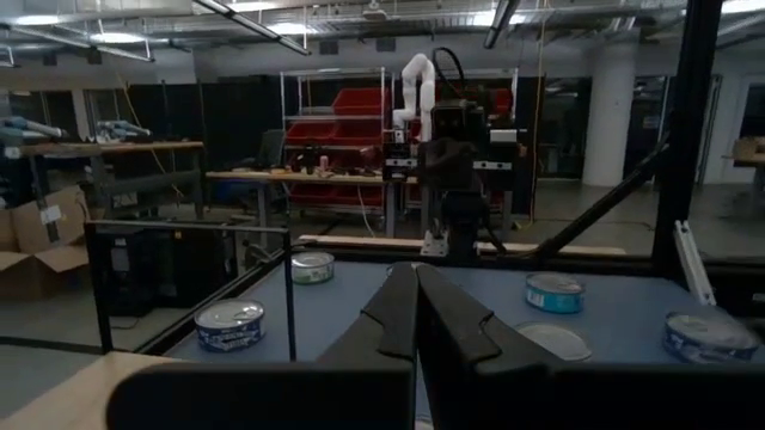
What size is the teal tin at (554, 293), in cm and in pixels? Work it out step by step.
True size ≈ 7.9 cm
Endpoints: (526, 293), (583, 293)
Apparent size = 583 − 526 = 57 px
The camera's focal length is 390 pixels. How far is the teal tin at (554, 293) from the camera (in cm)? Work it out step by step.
Depth = focal length × true size / apparent size = 390 × 7.9 / 57 = 54.1 cm
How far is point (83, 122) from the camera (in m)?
4.23
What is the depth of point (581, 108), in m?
4.63
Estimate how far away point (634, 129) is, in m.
4.59
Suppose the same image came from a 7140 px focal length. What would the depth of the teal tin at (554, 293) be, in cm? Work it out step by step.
Depth = focal length × true size / apparent size = 7140 × 7.9 / 57 = 989.6 cm
